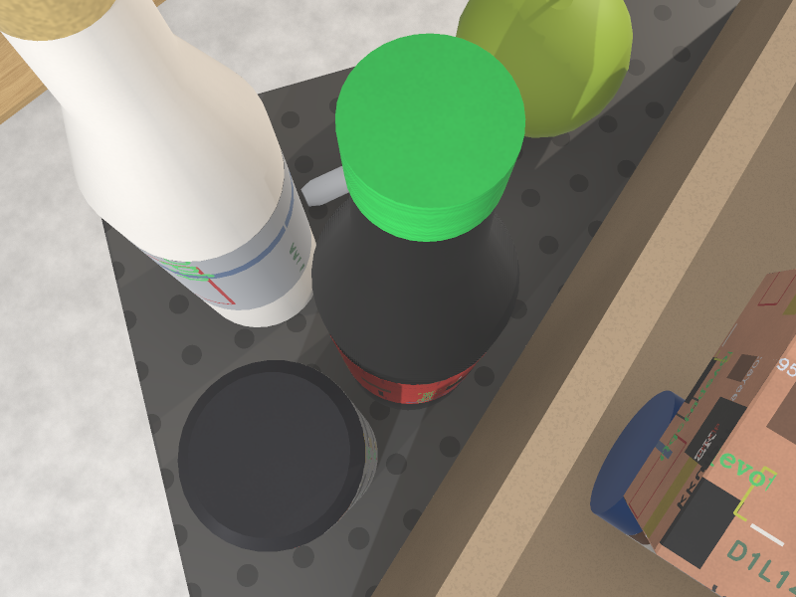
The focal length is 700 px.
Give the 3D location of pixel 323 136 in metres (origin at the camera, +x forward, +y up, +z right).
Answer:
(0.359, 0.084, -0.038)

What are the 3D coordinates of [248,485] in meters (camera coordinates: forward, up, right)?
(0.191, -0.051, -0.041)

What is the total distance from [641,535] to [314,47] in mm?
1235

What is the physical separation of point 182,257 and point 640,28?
11.17 inches

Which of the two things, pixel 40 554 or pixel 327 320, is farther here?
pixel 40 554

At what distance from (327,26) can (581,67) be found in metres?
1.155

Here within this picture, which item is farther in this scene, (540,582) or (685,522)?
(540,582)

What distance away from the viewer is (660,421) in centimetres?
27.8

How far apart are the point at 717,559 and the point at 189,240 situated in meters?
0.178

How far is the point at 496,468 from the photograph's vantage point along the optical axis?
0.595 feet

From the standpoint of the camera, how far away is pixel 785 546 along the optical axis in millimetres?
195

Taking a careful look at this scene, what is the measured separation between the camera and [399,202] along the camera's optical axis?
106 mm

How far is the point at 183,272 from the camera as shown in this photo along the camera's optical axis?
0.239 metres

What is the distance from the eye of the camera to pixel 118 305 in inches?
48.08

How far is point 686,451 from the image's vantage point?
8.87 inches

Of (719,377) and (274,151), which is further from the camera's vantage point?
(719,377)

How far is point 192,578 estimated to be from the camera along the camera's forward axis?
1.021 feet
